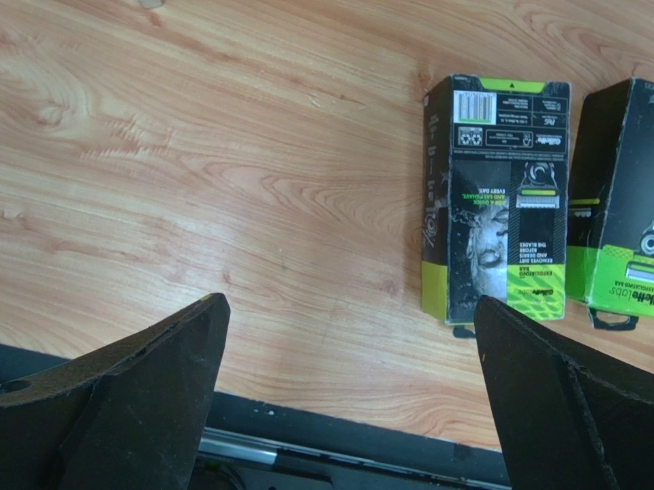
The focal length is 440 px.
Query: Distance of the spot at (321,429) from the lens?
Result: Roughly 14.6 inches
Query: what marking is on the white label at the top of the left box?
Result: a barcode
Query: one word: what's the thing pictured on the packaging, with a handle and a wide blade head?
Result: razor
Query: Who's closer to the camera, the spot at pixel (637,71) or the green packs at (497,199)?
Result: The green packs at (497,199)
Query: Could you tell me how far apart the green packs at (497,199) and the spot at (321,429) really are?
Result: Roughly 9.2 inches
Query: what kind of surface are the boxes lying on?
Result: light wood-grain tabletop
